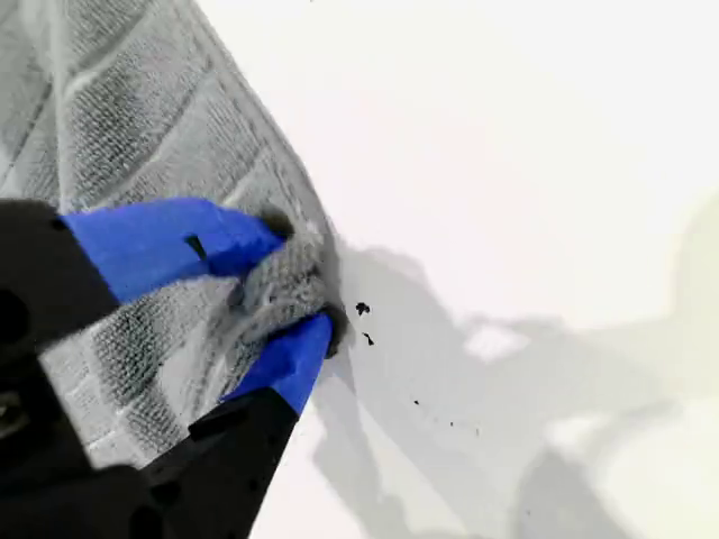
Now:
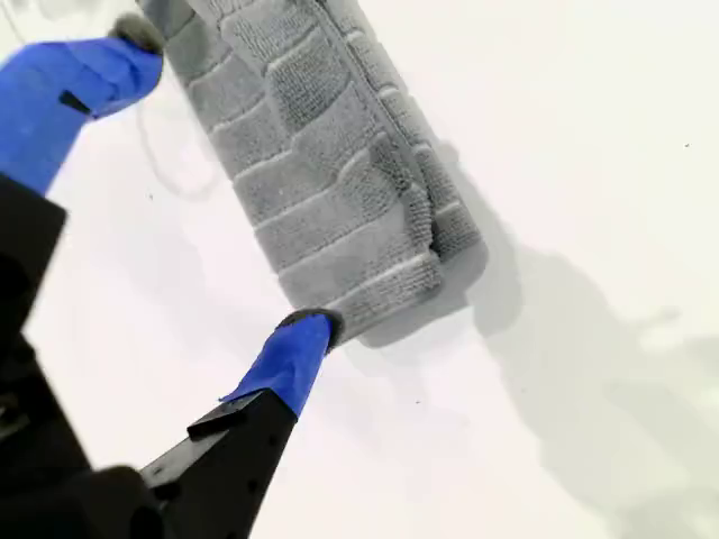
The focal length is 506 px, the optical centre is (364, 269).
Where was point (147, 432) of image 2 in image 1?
out of view
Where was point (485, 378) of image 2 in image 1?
out of view
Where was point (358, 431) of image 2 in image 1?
out of view
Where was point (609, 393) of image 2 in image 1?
out of view
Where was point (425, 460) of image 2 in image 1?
out of view
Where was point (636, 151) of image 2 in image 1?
hidden
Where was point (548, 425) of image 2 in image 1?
out of view
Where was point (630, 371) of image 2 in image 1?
out of view
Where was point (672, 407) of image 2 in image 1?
out of view
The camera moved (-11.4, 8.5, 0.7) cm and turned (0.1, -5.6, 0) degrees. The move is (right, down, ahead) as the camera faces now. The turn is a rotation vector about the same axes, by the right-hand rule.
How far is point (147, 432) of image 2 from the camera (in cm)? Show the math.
Match in image 1: out of view, so can't triangulate
Depth ≈ 28.1 cm
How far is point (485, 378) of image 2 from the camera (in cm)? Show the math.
Match in image 1: out of view, so can't triangulate
Depth ≈ 18.6 cm
